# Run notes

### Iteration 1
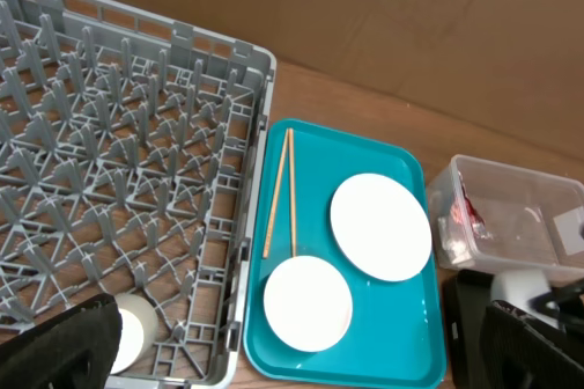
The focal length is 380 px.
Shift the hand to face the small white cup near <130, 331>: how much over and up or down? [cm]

left: 15.6, then down: 20.1


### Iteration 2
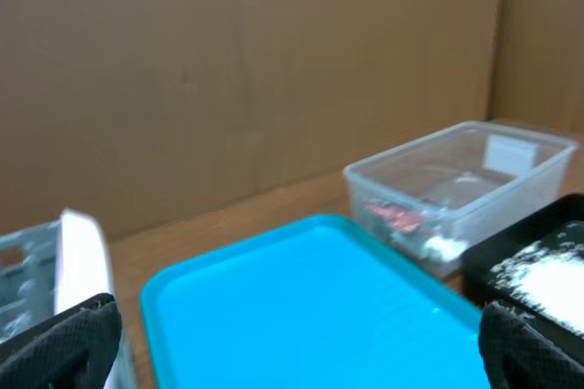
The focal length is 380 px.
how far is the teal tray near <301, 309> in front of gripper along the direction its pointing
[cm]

24.7

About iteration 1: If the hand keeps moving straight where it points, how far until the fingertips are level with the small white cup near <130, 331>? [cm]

17.5

